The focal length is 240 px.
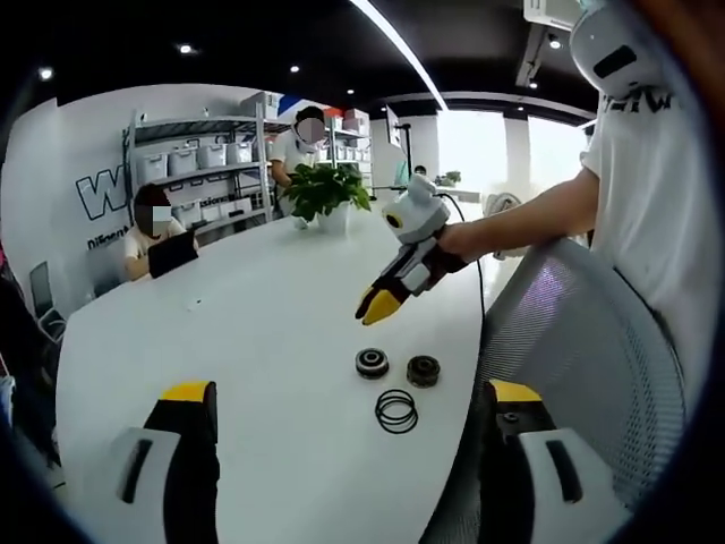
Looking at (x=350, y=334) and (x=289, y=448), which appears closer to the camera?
(x=289, y=448)

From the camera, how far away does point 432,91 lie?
10.626 feet

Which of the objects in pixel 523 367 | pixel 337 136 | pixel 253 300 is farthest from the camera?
pixel 337 136

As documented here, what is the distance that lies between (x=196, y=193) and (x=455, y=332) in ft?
9.789

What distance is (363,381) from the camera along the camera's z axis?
11.20 inches

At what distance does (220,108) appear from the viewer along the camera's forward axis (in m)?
2.177

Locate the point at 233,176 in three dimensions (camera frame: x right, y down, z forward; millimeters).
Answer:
(-1592, -1274, 2594)

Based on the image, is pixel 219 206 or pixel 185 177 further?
pixel 219 206

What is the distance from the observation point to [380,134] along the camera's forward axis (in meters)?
5.241

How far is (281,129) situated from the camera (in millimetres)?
2806

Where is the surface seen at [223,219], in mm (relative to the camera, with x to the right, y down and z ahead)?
(-1385, -578, 2151)

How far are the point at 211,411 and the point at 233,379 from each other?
25.1 centimetres

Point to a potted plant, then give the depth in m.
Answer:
[325,187], 0.888 m

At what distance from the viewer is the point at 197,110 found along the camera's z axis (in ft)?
6.313

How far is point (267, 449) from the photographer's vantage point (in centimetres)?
19.1

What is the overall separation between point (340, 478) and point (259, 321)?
323mm

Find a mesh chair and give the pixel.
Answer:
[566, 329]

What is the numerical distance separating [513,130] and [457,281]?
590.1 cm

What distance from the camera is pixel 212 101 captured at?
2040mm
